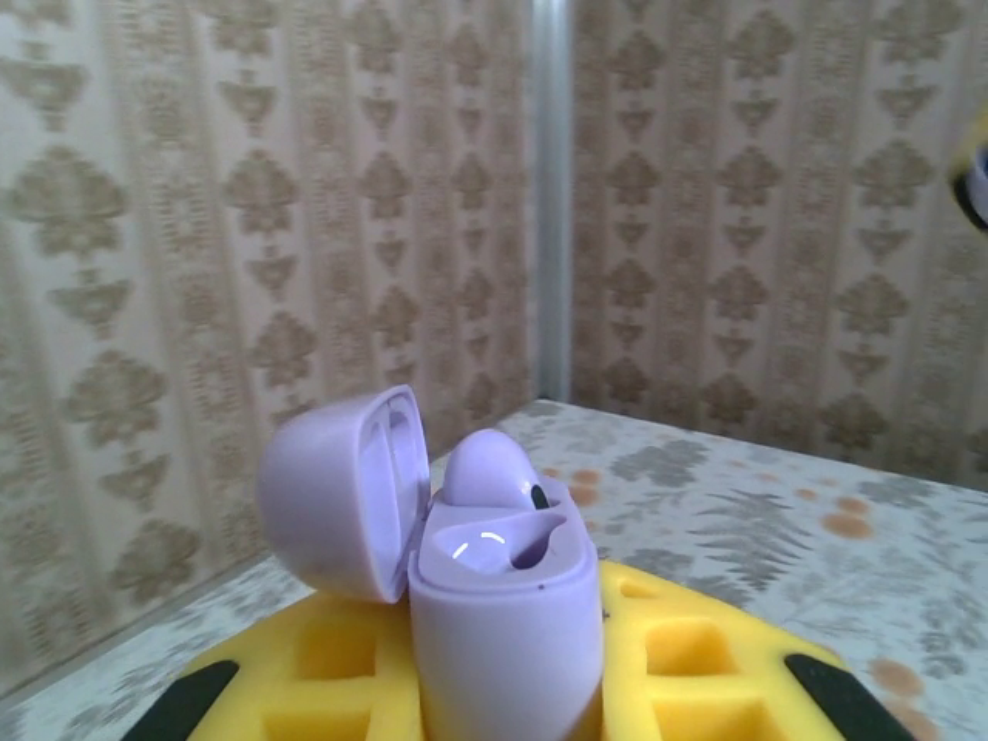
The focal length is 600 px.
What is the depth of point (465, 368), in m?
0.76
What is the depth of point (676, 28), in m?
0.68
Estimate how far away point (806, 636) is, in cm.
40.3
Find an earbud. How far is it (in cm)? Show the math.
Location: (488, 470)
Edges: (448, 466), (534, 471)
Span in pixels = √((534 − 448)² + (471 − 466)²) = 86 px
Physical span ≈ 1.2 cm
Distance = focal length × physical span ÷ span in pixels = 600 × 1.2 ÷ 86 = 8.4 cm
